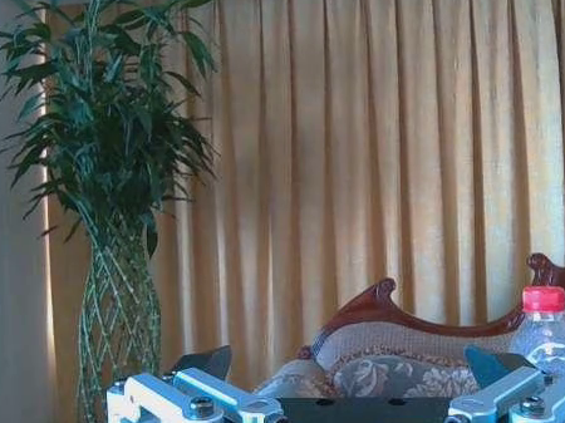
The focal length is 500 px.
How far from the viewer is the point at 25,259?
2.60 meters

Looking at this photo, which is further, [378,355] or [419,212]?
[419,212]

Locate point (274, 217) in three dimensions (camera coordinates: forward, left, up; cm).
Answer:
(252.4, 3.8, -3.4)

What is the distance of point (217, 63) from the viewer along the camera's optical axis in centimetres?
259.5

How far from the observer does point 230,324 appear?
8.309 ft

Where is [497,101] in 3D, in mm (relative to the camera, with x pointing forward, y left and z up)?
(2286, -1017, 523)

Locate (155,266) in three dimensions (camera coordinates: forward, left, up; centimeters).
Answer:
(263.1, 66.1, -29.2)

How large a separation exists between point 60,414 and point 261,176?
1677 millimetres

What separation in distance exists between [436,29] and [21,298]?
2434 mm

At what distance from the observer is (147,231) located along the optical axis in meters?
2.11

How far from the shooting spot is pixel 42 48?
2.34m

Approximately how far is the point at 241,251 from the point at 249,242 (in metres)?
0.06

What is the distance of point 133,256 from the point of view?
195.0 cm

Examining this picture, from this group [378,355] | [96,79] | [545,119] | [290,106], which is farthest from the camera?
[290,106]

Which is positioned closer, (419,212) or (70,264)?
(419,212)

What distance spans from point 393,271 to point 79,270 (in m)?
1.63

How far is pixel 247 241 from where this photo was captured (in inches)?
100.41

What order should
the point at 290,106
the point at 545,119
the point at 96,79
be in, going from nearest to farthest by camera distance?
the point at 96,79 < the point at 545,119 < the point at 290,106

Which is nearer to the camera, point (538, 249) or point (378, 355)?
point (378, 355)

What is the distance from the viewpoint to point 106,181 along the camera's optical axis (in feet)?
6.02

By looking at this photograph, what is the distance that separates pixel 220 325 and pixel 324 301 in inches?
21.75

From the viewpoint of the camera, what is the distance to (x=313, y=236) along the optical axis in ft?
8.12

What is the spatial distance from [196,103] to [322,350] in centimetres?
146.3
